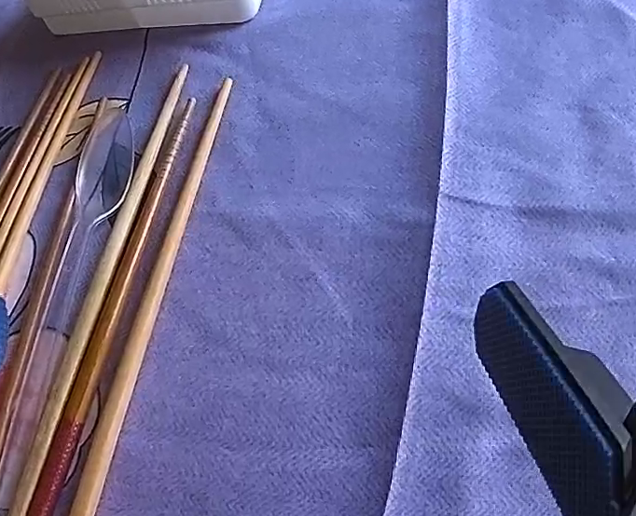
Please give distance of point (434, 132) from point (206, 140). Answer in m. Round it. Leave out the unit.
0.09
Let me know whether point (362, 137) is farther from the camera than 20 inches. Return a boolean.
False
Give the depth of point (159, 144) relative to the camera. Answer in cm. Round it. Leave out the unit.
23
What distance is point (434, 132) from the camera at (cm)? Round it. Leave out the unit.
22
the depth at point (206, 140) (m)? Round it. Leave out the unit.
0.23
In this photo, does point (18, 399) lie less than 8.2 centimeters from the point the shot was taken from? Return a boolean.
False
